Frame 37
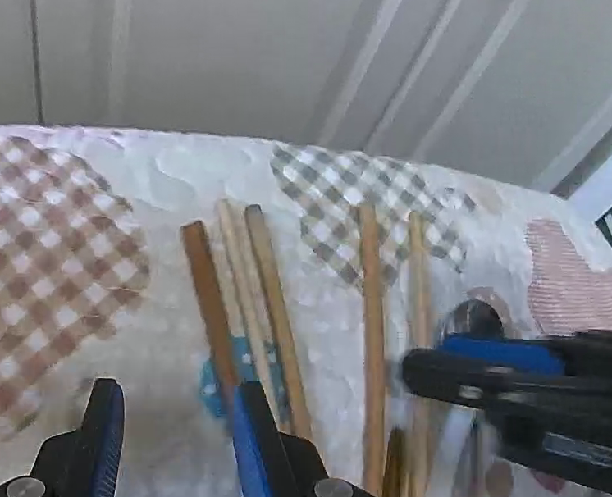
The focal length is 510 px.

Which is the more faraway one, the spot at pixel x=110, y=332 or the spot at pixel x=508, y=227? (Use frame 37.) spot at pixel x=508, y=227
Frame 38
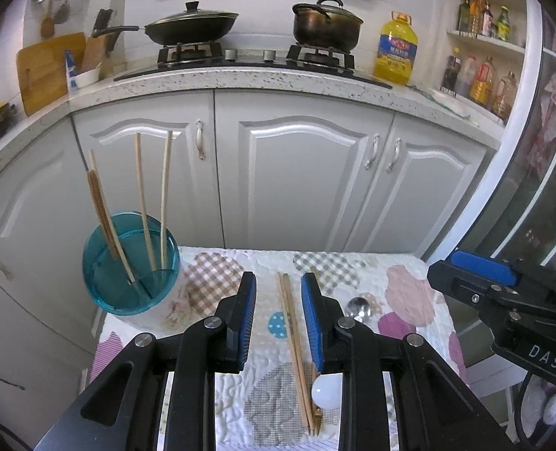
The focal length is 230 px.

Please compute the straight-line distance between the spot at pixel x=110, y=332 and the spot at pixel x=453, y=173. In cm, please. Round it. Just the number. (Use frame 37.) 23
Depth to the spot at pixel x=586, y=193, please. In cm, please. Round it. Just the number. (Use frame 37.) 87
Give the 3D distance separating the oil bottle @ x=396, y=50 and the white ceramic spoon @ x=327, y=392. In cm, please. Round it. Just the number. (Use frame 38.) 109
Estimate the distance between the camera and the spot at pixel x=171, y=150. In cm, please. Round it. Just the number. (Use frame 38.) 53
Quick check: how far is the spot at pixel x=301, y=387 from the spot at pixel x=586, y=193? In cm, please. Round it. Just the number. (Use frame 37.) 88
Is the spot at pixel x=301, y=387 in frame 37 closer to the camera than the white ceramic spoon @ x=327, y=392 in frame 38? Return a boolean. true
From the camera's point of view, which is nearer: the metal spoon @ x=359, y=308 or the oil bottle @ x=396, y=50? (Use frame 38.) metal spoon
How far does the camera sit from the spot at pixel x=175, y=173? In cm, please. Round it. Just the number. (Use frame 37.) 24
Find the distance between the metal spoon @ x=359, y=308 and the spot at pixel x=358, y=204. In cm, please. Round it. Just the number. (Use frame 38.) 45
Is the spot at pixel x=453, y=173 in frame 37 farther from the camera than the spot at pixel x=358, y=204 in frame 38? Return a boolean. false
